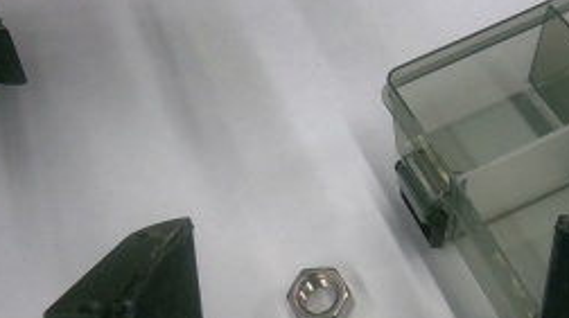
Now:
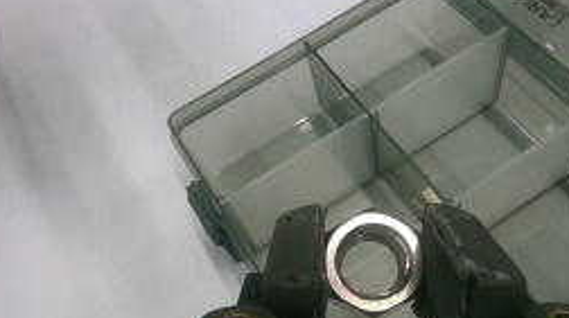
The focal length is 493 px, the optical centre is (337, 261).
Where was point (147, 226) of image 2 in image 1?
[320, 194]
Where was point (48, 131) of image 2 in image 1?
[206, 79]
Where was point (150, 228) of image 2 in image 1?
[323, 197]
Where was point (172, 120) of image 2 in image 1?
[391, 77]
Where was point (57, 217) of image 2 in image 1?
[216, 172]
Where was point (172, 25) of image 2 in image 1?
out of view
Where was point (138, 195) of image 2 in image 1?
[310, 158]
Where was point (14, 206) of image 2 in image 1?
[168, 155]
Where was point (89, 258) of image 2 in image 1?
[253, 221]
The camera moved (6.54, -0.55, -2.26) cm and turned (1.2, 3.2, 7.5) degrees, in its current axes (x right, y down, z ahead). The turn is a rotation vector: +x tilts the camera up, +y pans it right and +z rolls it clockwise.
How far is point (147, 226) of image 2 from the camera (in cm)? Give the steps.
Same point in image 1: (320, 194)
Lens distortion: small
Without the rotation = (320, 194) rotated by (-1.2, -3.2, -7.5) degrees = (285, 209)
Disparity in x = 285 − 147 = 138 px
Pixels from centre = 285 − 337 = -52 px
Depth = (focal length × move right − pixels from centre × move ahead) / disparity = (493 × 6.54 − (-52) × (-2.26)) / 138 = (3224.22 − 117.52) / 138 = 3106.7 / 138 = 22.5 cm
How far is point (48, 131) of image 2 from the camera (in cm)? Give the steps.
Same point in image 1: (206, 79)
Lens distortion: small
Without the rotation = (206, 79) rotated by (-1.2, -3.2, -7.5) degrees = (155, 108)
Disparity in x = 155 − 48 = 107 px
Pixels from centre = 155 − 337 = -182 px
Depth = (focal length × move right − pixels from centre × move ahead) / disparity = (493 × 6.54 − (-182) × (-2.26)) / 107 = (3224.22 − 411.32) / 107 = 2812.9 / 107 = 26.3 cm
